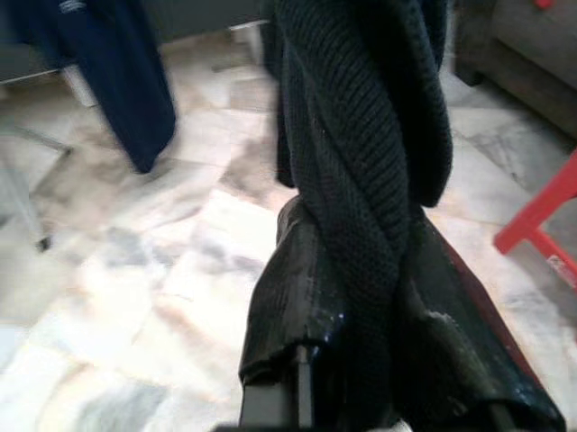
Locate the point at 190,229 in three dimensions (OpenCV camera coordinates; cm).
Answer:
(-27.1, 5.0, 101.9)

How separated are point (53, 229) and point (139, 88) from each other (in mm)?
490

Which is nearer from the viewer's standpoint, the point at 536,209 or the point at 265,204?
the point at 536,209

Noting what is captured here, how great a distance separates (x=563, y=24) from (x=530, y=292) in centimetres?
68.3

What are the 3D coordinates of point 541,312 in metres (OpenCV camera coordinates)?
(0.576, 0.228, 0.812)

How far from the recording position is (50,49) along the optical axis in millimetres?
783

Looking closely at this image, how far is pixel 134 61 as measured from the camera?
94.3 cm

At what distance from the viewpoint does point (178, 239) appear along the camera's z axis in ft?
3.28

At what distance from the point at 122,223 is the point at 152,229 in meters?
0.10

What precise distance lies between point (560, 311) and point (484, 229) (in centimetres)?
24.2

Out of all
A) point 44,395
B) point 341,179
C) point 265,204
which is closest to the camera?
point 341,179

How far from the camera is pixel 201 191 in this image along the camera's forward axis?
3.644ft

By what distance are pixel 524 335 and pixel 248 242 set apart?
2.225 ft

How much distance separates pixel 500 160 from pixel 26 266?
1.39m

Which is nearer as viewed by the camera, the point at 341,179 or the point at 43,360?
the point at 341,179

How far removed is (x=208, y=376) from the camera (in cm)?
77.5

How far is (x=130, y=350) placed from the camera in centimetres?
82.6

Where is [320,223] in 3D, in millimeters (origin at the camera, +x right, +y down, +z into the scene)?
(6, 2, 65)

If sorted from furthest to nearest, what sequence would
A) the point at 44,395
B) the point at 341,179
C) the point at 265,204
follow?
the point at 265,204 > the point at 44,395 > the point at 341,179

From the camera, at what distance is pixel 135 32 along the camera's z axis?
92.4 centimetres

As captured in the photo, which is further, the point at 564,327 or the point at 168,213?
the point at 168,213

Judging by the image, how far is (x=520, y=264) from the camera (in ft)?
2.88

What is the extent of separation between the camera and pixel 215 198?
3.563ft
